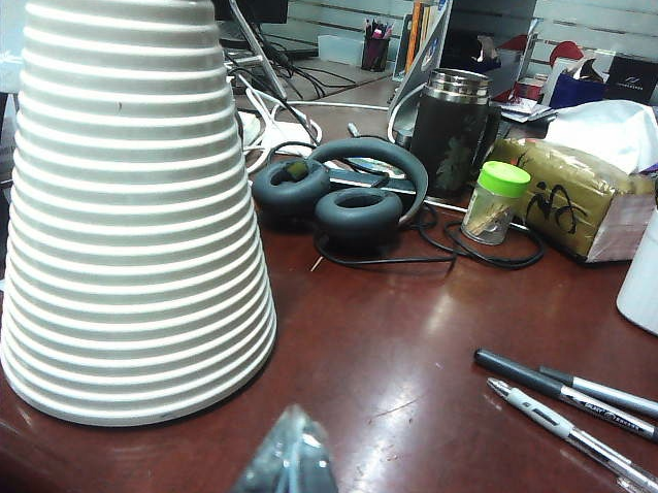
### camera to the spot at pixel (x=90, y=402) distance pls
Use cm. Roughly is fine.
25 centimeters

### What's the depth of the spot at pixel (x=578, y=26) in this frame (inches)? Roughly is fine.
56 inches

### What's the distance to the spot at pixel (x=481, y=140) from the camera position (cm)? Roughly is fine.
61 centimeters

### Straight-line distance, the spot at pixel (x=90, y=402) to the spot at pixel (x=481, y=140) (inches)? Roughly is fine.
21 inches

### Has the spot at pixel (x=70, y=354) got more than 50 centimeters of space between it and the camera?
No

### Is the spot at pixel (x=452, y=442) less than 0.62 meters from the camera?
Yes

